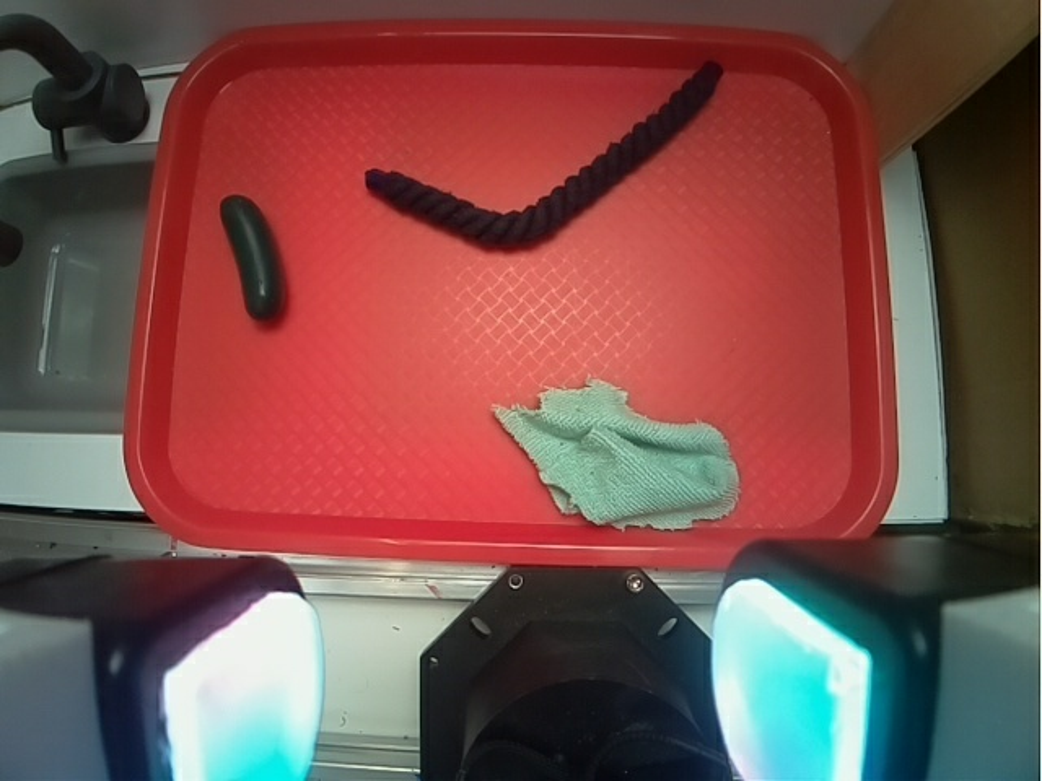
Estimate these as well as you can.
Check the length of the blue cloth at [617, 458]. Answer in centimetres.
12.8 cm
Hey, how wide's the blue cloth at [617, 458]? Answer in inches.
2.3 in
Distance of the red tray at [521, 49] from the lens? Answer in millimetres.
290 mm
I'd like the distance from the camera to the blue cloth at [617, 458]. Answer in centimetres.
25.9 cm
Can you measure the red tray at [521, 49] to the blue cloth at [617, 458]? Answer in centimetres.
23.0 cm
